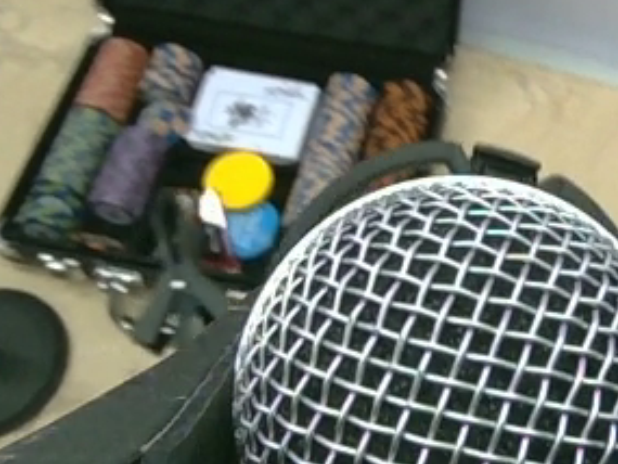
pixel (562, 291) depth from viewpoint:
92 mm
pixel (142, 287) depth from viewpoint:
695 mm
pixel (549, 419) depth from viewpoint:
87 mm
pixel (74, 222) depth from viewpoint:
722 mm
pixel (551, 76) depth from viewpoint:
776 mm
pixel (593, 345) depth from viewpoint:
90 mm
